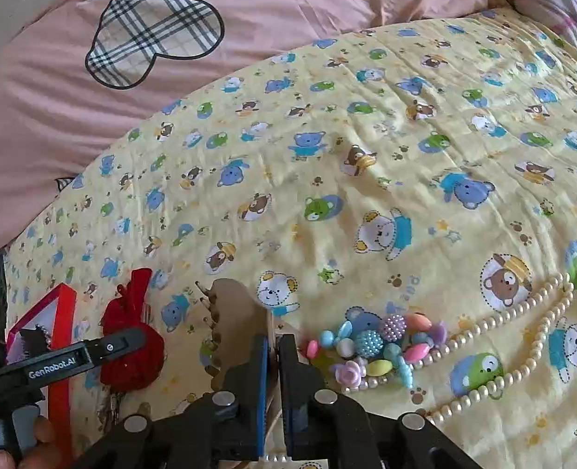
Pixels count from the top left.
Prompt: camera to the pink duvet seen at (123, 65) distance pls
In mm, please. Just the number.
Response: 315

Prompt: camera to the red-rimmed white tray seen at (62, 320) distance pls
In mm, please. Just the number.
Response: 255

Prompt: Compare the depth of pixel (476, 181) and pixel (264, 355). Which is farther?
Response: pixel (476, 181)

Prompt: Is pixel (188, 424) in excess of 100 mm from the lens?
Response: no

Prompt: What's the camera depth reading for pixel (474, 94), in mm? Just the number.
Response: 203

